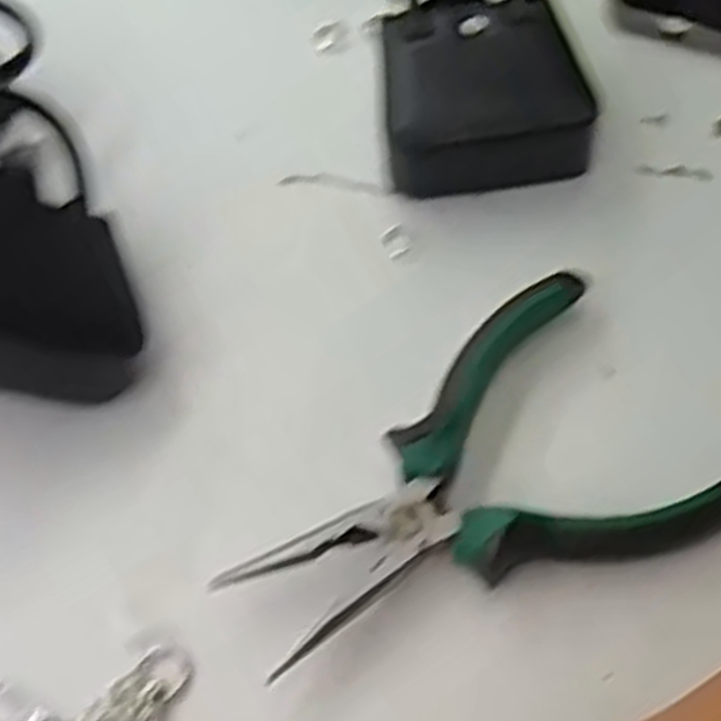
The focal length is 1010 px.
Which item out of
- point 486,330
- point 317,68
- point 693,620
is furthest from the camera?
point 317,68

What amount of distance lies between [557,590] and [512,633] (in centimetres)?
1.9

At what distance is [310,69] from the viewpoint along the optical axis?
41.5 centimetres

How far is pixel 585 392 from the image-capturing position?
0.33 meters

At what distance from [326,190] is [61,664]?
0.622 ft

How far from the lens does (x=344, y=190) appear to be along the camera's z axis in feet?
1.24

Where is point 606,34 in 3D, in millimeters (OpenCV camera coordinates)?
(99, -130, 405)

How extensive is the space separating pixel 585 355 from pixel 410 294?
0.208 ft

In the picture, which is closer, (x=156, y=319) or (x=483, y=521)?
(x=483, y=521)

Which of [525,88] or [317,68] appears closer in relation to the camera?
[525,88]

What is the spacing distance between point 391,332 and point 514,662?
0.12 metres

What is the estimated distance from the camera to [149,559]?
0.31 meters

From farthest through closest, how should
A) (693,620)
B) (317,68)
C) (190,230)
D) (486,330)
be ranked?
(317,68), (190,230), (486,330), (693,620)

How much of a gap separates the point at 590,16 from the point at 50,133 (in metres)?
0.21

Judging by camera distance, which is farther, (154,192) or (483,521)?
(154,192)

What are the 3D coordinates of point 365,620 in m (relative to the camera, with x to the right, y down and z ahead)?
(0.002, 0.077, 0.293)

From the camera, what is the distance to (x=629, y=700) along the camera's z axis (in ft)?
0.92

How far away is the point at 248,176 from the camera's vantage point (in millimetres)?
388

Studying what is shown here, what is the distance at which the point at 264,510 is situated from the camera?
0.31 meters

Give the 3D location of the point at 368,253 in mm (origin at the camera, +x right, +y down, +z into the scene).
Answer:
(3, -38, 361)

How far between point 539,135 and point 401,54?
59 mm

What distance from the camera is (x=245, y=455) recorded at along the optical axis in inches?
12.56

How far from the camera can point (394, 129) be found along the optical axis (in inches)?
14.17
